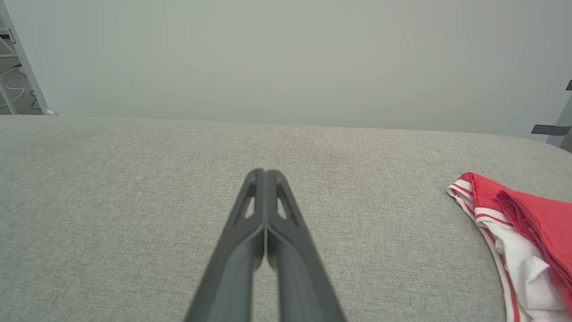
Prompt: Tell me: pixel x=196, y=47 or pixel x=510, y=292, which is nearer the camera? Format: JSON
Response: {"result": "pixel x=510, y=292"}

Prompt: Could you check if pixel x=107, y=60 is closer to the camera than 200 centimeters? Format: JSON
Response: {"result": true}

Prompt: Can you tell how far pixel x=461, y=211 is from the camera in cm? A rough figure will do. Format: JSON
Response: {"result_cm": 32}

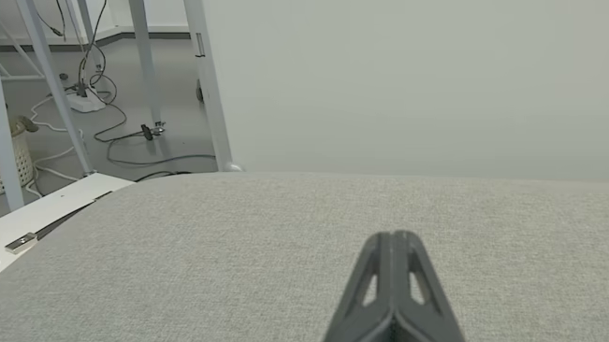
Prompt: Tell me: pixel x=519, y=341 or pixel x=446, y=206, which is nearer the camera? Format: JSON
Response: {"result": "pixel x=519, y=341"}

Prompt: Could you check if pixel x=278, y=25 is closer to the camera than 46 centimeters? Format: JSON
Response: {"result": false}

Prompt: Can you tell how far pixel x=65, y=7 is from the camera in cm? A rough figure will do. Format: JSON
Response: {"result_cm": 267}

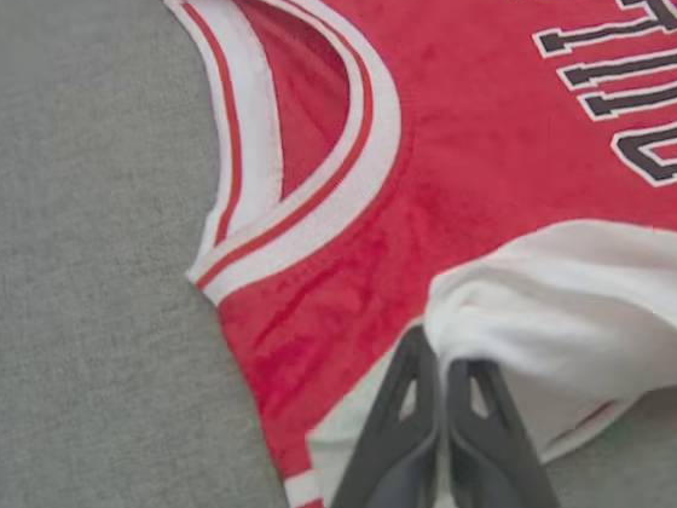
Prompt: Tell me: pixel x=339, y=293 or pixel x=183, y=46, which is nearer the camera? Format: JSON
Response: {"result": "pixel x=339, y=293"}

Prompt: Could you check if pixel x=187, y=93 is closer to the camera than 30 centimeters? Format: JSON
Response: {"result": true}

Prompt: Can you tell how far pixel x=116, y=322 is from the camera in cm? A rough figure will do. Format: JSON
Response: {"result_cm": 19}

